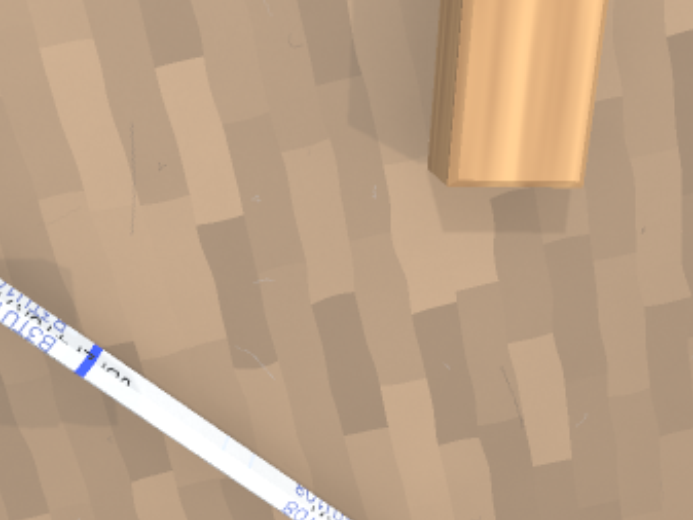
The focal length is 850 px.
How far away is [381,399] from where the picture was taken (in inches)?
6.93

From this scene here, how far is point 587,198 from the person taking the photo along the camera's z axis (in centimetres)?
16.9

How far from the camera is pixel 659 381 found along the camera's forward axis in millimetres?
183

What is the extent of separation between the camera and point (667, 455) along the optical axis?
18.8cm

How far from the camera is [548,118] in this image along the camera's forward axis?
144mm

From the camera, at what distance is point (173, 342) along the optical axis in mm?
167

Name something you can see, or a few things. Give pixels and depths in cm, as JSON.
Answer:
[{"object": "block", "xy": [517, 66], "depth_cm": 14.0}, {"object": "pencil", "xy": [163, 412], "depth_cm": 16.3}]

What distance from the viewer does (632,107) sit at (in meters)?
0.16

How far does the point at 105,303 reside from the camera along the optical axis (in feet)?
0.53
